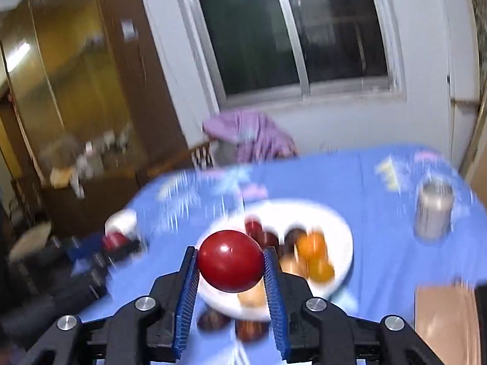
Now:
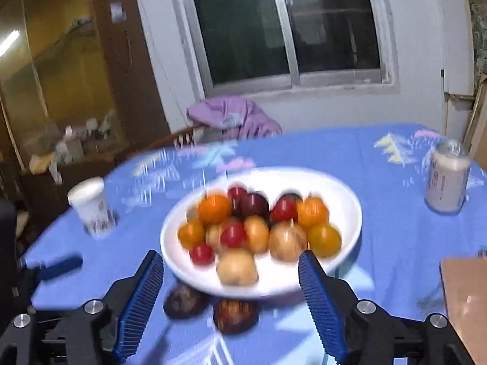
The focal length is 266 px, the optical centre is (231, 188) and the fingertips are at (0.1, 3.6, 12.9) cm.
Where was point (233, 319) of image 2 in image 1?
[249, 335]
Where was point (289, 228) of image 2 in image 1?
[293, 259]
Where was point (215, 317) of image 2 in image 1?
[236, 330]
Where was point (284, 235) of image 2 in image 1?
[289, 265]
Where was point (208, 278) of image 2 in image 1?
[229, 301]
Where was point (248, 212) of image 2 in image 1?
[261, 246]
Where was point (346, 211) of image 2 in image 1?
[341, 243]
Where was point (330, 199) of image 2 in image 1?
[329, 231]
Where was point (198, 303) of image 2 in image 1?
[222, 319]
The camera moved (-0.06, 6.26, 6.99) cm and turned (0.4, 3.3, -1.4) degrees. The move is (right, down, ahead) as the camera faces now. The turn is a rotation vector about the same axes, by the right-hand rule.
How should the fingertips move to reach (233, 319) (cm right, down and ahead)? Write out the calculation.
Same point in image 1: (249, 335)
Lens distortion: too large to triangulate
Depth by eye ≈ 22.0 cm
Right of the camera ≈ 0.2 cm
Down from the camera ≈ 12.0 cm
From the fingertips = (right, down, depth) - fingertips = (0.2, 12.0, 22.0) - (0.1, 3.6, 12.9) = (0.1, 8.4, 9.1) cm
Between the fingers? no
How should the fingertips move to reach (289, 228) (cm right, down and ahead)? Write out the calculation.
Same point in image 1: (293, 259)
Lens distortion: too large to triangulate
Depth by eye ≈ 28.2 cm
Right of the camera ≈ 6.3 cm
Down from the camera ≈ 4.4 cm
From the fingertips = (right, down, depth) - fingertips = (6.3, 4.4, 28.2) - (0.1, 3.6, 12.9) = (6.2, 0.8, 15.3) cm
Between the fingers? no
